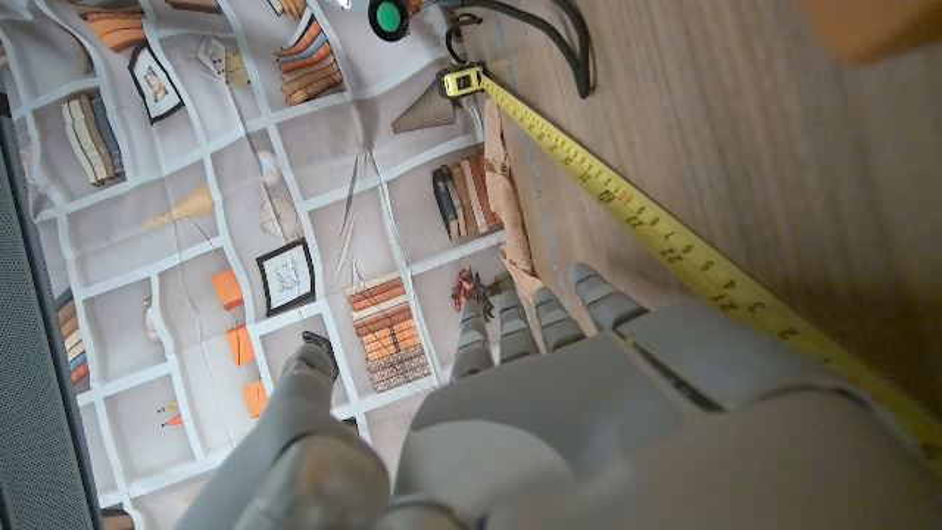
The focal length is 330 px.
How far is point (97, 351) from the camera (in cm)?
61.2
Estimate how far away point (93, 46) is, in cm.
62.3
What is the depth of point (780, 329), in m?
0.092
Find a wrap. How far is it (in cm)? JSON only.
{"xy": [512, 234], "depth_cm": 43.0}
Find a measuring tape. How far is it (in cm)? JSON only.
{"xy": [646, 221], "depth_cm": 14.3}
